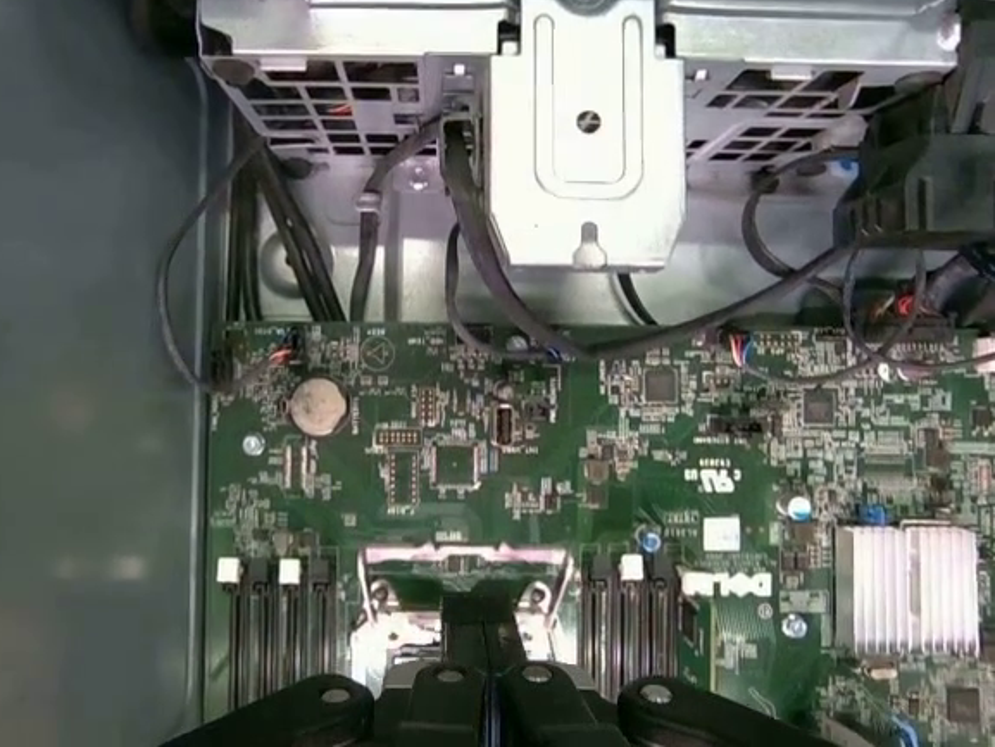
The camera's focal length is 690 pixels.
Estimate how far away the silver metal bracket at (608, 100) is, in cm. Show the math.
Real span ≈ 4.8 cm
Opposite edges: (488, 100), (682, 100)
Span in the image = 682 - 488 = 194 px
Distance = focal length * real span / span in the image = 690 * 4.8 / 194 = 17.1 cm
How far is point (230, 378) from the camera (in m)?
0.244
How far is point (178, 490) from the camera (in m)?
0.226
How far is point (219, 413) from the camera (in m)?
0.247
